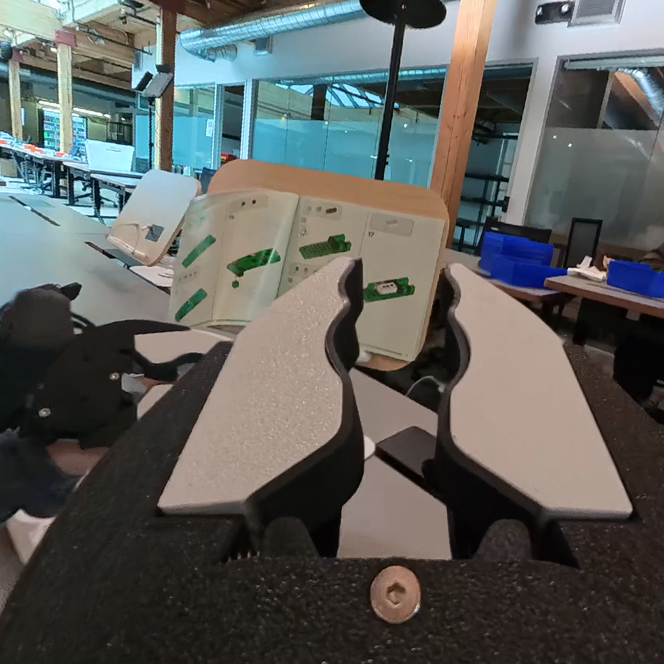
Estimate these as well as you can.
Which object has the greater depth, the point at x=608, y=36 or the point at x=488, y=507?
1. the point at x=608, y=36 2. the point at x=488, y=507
1
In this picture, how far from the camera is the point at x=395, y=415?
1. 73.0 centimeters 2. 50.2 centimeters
1
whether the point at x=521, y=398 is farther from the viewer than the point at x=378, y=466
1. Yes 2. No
2
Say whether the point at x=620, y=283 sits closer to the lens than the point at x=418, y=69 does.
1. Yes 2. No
1
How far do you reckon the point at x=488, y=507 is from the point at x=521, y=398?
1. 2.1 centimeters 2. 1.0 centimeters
1
